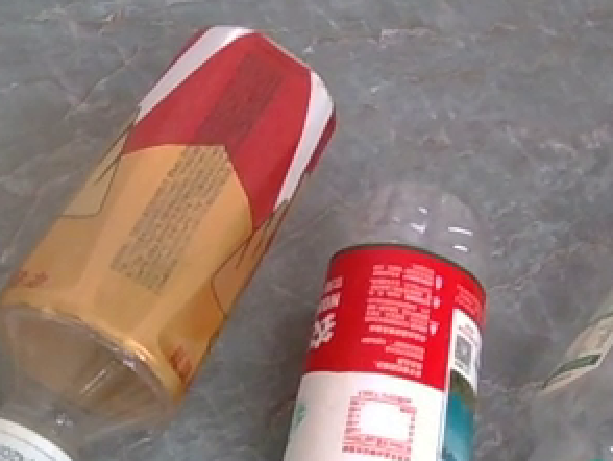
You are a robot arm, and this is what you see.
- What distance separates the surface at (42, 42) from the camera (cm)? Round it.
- 36cm.
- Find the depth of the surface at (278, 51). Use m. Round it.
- 0.31m.
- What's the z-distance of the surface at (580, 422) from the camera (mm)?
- 309mm.
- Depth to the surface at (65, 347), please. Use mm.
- 240mm.
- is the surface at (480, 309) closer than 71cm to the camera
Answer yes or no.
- Yes.
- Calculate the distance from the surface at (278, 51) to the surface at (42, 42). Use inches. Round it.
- 4in.
